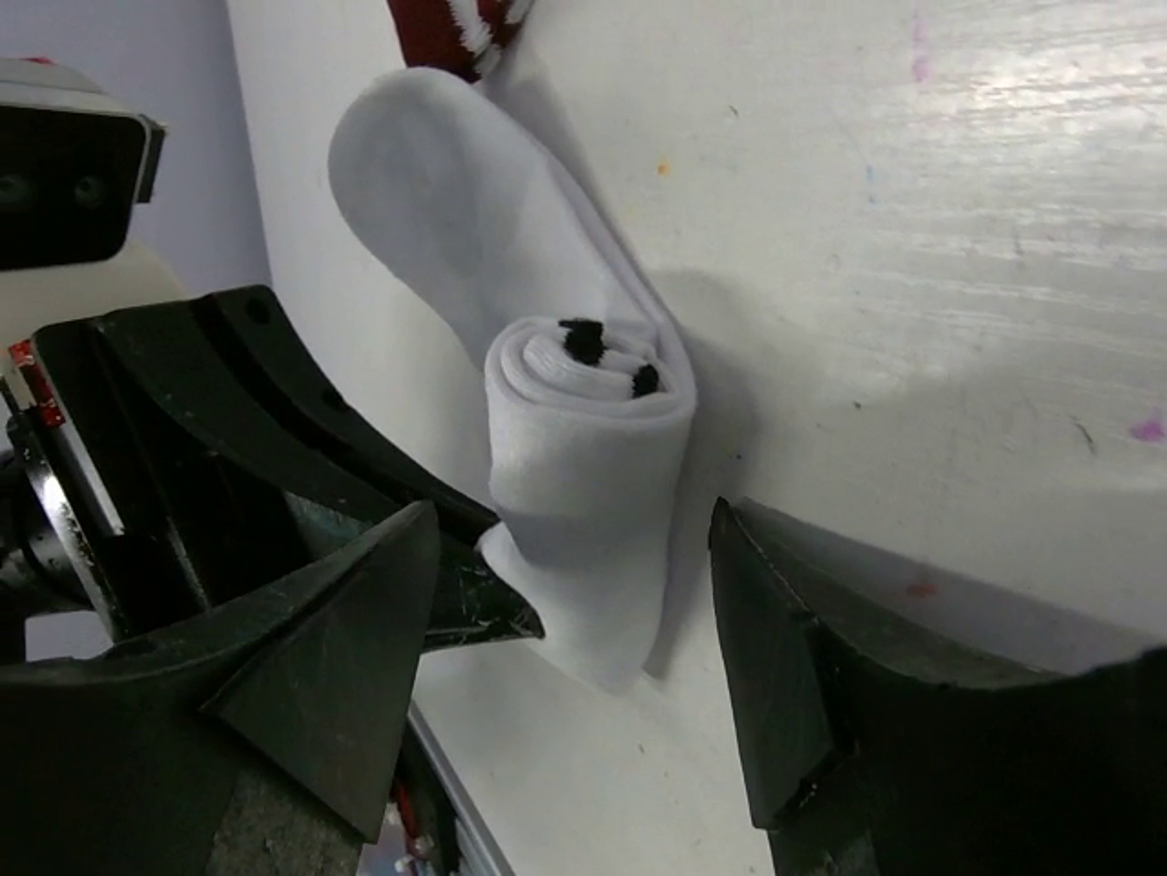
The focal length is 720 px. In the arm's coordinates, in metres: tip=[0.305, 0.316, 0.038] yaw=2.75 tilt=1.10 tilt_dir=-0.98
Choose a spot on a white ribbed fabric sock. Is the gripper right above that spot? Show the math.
White ribbed fabric sock: at (584, 438)
Spot straight below the gripper: (584, 520)
Gap right in the image: about 0.008 m
Gap up in the image: about 0.022 m
Image right, in the arm's axes = (cos(yaw), sin(yaw)) = (cos(2.75), sin(2.75)) = (-0.924, 0.382)
Image up, in the arm's axes = (-sin(yaw), cos(yaw)) = (-0.382, -0.924)
Move = gap right * image right + gap up * image up = 0.008 * (-0.924, 0.382) + 0.022 * (-0.382, -0.924) = (-0.016, -0.017) m
Target = tip + move = (0.305, 0.316) + (-0.016, -0.017) = (0.289, 0.299) m
Distance to move = sqrt((-0.016)^2 + (-0.017)^2) = 0.023 m
Lined up (within 0.02 m)? 0.023 >= 0.02, so no
